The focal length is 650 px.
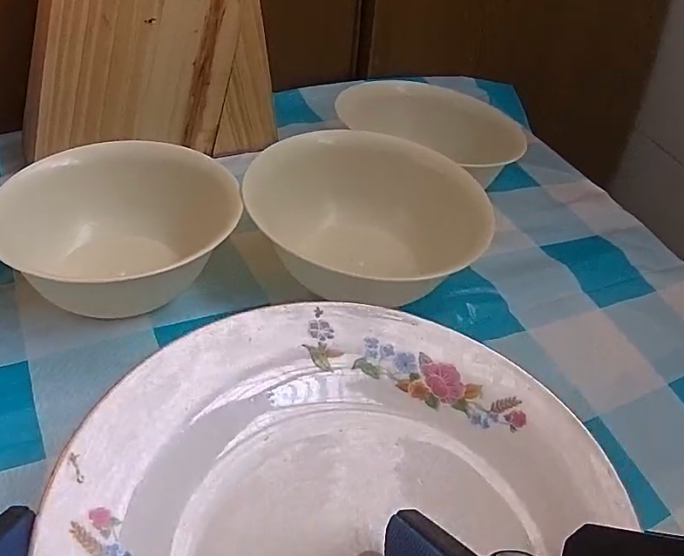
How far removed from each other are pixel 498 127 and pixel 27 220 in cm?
28.3

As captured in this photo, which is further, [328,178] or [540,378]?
[328,178]

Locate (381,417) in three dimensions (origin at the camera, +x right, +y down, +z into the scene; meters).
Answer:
(0.011, 0.038, 0.180)

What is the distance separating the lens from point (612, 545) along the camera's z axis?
0.492 feet

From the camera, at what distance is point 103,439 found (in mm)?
143

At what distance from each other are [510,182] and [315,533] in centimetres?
32.3

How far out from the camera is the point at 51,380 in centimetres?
24.2

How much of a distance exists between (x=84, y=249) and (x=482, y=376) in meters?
0.203

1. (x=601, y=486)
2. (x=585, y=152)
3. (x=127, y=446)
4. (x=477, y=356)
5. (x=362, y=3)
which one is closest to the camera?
(x=127, y=446)

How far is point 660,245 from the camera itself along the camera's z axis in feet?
1.310

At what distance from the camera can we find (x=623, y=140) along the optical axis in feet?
2.337

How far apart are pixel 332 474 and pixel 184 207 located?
0.588ft

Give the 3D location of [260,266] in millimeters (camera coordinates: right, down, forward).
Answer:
(-39, -6, 318)

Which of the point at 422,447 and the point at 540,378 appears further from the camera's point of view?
the point at 540,378

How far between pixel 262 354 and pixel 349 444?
34mm

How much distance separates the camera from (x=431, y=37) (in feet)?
1.677

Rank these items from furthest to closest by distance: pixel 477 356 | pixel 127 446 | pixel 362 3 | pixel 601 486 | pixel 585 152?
pixel 585 152
pixel 362 3
pixel 477 356
pixel 601 486
pixel 127 446

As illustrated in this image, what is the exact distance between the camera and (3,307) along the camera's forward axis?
0.272 metres

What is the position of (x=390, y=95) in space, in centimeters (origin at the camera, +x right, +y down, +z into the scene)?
(3.5, -11.9, 41.3)

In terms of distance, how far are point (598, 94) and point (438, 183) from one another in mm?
420

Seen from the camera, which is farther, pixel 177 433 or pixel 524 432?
pixel 524 432

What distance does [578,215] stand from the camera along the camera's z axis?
408 millimetres

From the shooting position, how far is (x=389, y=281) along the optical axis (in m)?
0.257
